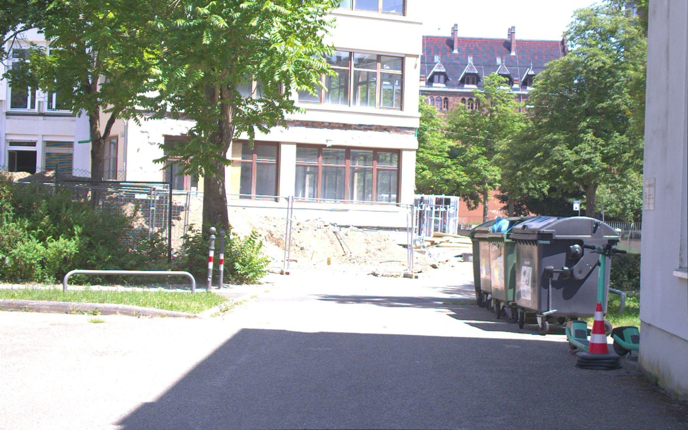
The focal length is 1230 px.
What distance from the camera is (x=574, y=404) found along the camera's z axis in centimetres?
953

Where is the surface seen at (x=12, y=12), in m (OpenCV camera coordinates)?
(-6.28, -3.76, 23.38)

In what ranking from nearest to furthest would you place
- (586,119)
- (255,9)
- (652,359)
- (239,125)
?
(652,359), (255,9), (239,125), (586,119)

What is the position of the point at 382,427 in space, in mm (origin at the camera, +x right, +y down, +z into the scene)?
(274, 1461, 8333)

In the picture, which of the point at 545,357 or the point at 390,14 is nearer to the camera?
the point at 545,357

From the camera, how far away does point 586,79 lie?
62601mm

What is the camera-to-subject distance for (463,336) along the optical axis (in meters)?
14.5

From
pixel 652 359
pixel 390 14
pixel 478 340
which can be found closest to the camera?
pixel 652 359

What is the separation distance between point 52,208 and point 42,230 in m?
0.50

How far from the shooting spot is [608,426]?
863 cm

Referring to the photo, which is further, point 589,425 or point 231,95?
point 231,95

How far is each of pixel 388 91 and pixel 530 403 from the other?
45276mm

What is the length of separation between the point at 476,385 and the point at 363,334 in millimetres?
3866

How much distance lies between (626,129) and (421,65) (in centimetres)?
1353

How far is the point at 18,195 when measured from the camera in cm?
2163

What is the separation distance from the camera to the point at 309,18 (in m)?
22.5

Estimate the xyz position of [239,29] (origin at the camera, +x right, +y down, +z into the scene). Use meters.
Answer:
(-1.80, -3.17, 21.69)

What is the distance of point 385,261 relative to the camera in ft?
130

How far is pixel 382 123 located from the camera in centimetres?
5392

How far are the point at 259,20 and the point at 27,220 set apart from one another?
18.5 ft

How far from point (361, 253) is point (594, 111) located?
102 ft

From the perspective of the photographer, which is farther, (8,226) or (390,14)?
(390,14)

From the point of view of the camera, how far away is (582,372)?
11431mm
